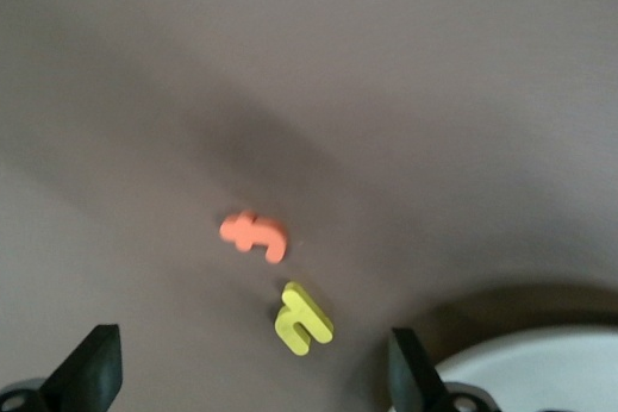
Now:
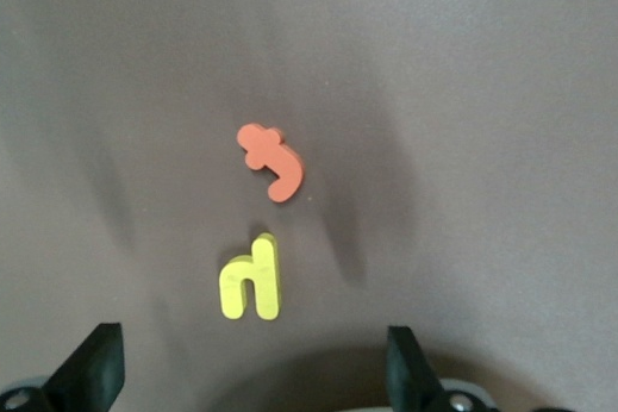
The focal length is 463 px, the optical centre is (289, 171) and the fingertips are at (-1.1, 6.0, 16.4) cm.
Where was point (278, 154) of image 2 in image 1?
[258, 231]
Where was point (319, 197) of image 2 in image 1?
[308, 238]
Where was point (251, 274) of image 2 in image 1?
[296, 318]
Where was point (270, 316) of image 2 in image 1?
[328, 338]
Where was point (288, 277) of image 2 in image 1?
[324, 303]
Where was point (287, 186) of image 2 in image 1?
[278, 248]
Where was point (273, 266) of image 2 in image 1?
[306, 305]
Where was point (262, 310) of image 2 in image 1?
[320, 337]
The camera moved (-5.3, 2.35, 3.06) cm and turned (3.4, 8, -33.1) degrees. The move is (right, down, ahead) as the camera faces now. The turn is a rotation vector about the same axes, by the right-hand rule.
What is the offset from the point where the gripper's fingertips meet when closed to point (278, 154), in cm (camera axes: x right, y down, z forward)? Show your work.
Same point in image 1: (258, 231)
Lens distortion: small
Corrected for the turn = (258, 231) rotated by (-3.4, -8, 33.1) degrees = (158, 213)
Shift in x = 158 - 278 = -120 px
Pixels from centre = 158 - 289 = -131 px
Depth = (focal length × move right - pixels from centre × move ahead) / shift = (463 × (-5.3) - (-131) × 3.06) / (-120) = (-2453.9 - (-400.86)) / (-120) = -2053.04 / (-120) = 17.1 cm
Right of the camera = (x - centre x) × depth / focal length = (278 - 289) × 17.1 / 463 = -0.4 cm
Down from the camera = (y - centre y) × depth / focal length = (154 - 171) × 17.1 / 463 = -0.6 cm
Offset = (right, down, depth) - fingertips = (-0.4, -0.6, 17.1) - (-1.1, 6.0, 16.4) = (0.7, -6.6, 0.7) cm
Between the fingers? no
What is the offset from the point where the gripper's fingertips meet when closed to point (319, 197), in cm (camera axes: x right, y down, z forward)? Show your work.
Same point in image 1: (308, 238)
Lens distortion: small
Corrected for the turn = (308, 238) rotated by (-3.4, -8, 33.1) degrees = (198, 247)
Shift in x = 198 - 319 = -121 px
Pixels from centre = 198 - 289 = -91 px
Depth = (focal length × move right - pixels from centre × move ahead) / shift = (463 × (-5.3) - (-91) × 3.06) / (-121) = (-2453.9 - (-278.46)) / (-121) = -2175.44 / (-121) = 18.0 cm
Right of the camera = (x - centre x) × depth / focal length = (319 - 289) × 18.0 / 463 = 1.2 cm
Down from the camera = (y - centre y) × depth / focal length = (197 - 171) × 18.0 / 463 = 1.0 cm
Offset = (right, down, depth) - fingertips = (1.2, 1.0, 18.0) - (-1.1, 6.0, 16.4) = (2.3, -5.0, 1.6) cm
Between the fingers? no
